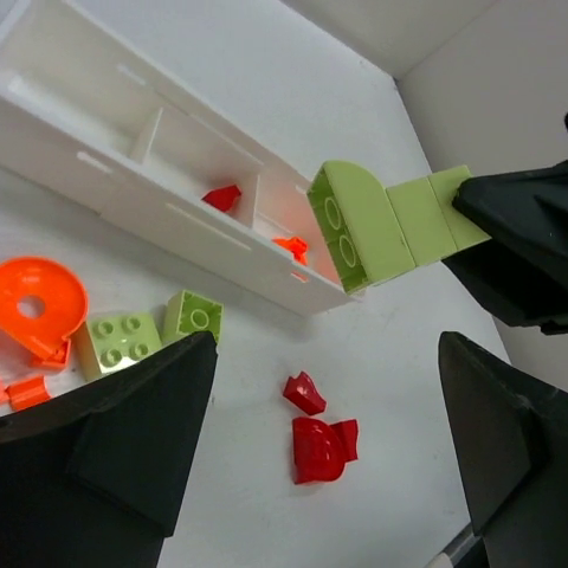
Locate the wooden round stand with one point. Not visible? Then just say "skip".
skip
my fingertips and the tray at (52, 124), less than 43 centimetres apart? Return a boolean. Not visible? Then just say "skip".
True
